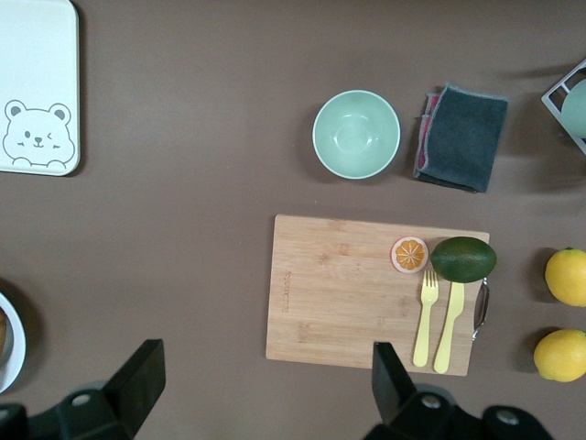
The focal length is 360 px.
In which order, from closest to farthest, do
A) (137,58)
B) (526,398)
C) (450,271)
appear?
(450,271) → (137,58) → (526,398)

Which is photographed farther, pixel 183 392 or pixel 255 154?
pixel 183 392

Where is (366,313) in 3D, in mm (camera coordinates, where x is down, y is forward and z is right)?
(147, 565, 114)

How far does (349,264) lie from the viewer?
555 mm

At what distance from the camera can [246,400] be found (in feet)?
1.99

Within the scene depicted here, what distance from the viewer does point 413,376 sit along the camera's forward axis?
0.58 metres

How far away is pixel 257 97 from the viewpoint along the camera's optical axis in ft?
1.78

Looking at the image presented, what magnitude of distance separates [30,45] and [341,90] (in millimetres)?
485

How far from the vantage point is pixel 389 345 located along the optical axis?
13.9cm

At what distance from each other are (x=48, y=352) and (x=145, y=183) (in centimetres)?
34.8

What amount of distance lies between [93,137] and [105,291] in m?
0.25

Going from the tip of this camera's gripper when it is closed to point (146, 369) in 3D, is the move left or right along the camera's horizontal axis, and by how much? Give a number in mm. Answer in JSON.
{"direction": "left", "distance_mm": 45}

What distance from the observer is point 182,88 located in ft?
1.79

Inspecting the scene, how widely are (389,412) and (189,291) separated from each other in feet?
1.68

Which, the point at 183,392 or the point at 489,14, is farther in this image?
the point at 183,392

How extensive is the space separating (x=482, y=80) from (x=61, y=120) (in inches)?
25.64

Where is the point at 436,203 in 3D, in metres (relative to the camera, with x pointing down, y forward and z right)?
(-0.027, 0.550, 0.219)

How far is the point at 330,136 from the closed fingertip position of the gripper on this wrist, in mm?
412

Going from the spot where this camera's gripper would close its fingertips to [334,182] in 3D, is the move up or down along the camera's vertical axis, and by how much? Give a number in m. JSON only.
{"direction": "up", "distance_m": 0.120}

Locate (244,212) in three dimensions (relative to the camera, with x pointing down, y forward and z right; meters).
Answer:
(-0.015, 0.565, -0.080)

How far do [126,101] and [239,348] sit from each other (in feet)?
1.44

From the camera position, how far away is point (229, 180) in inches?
22.04

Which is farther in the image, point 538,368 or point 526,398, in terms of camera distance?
point 526,398

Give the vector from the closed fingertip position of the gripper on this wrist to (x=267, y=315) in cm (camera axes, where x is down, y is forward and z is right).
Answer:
(9.5, 41.7, -3.4)

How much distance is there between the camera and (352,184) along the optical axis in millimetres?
552

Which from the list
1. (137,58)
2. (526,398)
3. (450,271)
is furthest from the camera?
(526,398)

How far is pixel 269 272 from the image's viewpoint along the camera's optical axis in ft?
1.89
